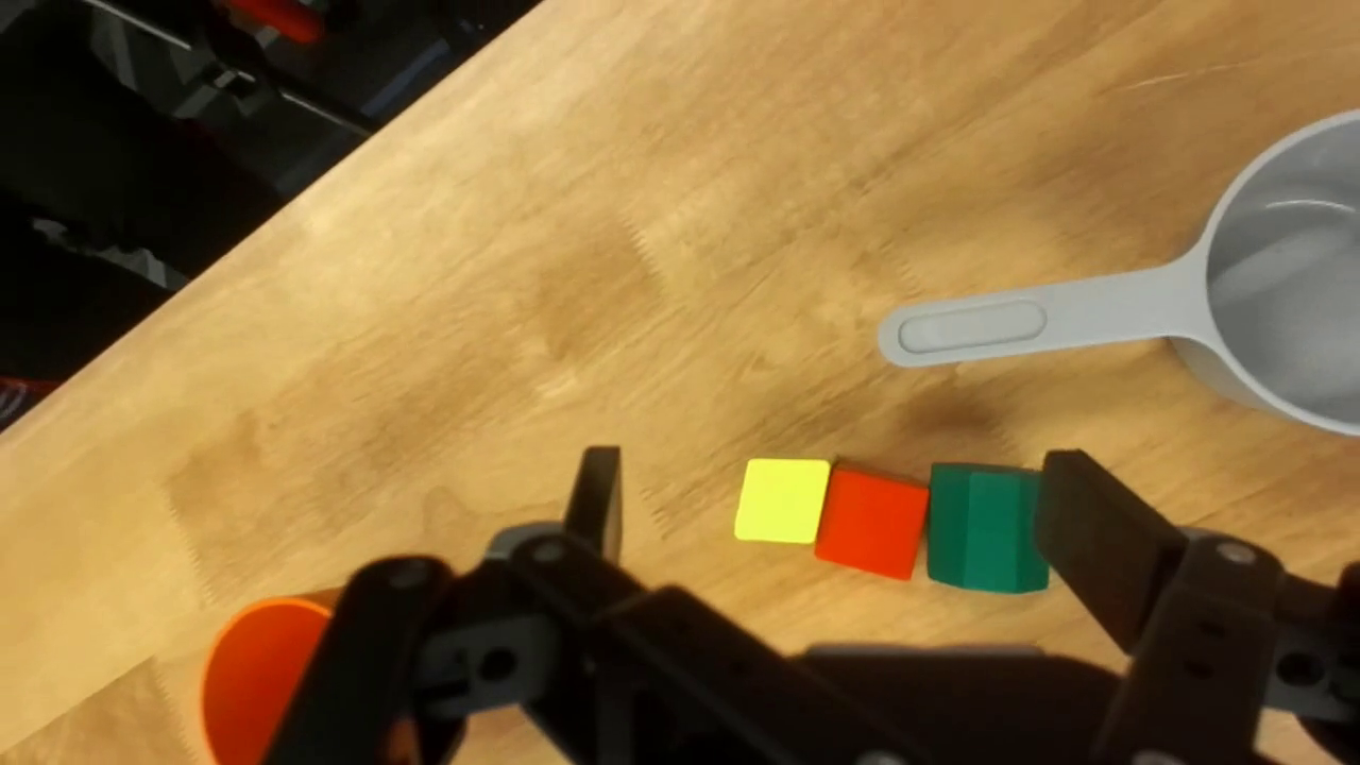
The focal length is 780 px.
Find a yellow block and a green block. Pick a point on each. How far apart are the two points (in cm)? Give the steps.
Yellow block: pixel (786, 481), depth ~ 26.7 cm
Green block: pixel (984, 556), depth ~ 24.6 cm
Offset across the image ~ 6.3 cm
Depth offset = 26.7 - 24.6 = 2.1 cm
Total distance = sqrt(offset across the image**2 + depth offset**2) = sqrt(6.3**2 + 2.1**2) = 6.6 cm
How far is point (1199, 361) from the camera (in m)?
0.239
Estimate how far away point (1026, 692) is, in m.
0.090
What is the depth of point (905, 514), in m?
0.260
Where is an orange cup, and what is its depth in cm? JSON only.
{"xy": [267, 641], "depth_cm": 28.6}
